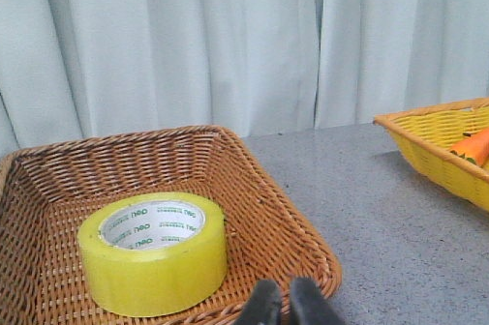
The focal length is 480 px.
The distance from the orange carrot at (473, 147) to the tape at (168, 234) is 374 millimetres.
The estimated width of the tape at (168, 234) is 103 millimetres.
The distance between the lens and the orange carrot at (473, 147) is 574 millimetres.
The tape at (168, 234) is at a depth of 426 millimetres.
